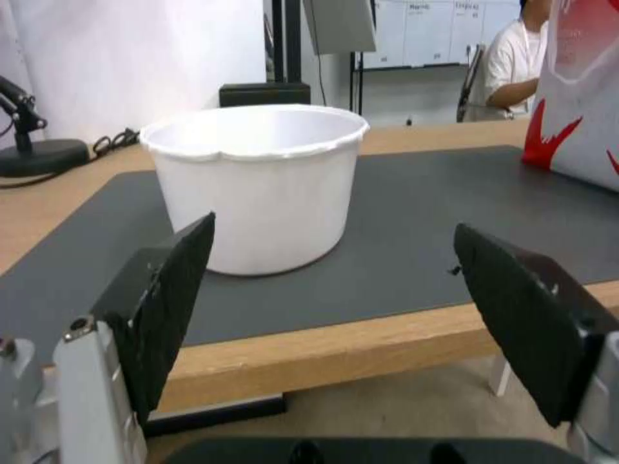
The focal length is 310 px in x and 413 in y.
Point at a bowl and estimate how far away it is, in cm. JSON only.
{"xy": [258, 187], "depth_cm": 25.0}
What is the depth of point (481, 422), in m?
1.091
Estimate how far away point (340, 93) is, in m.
2.949
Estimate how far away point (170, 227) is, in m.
0.374
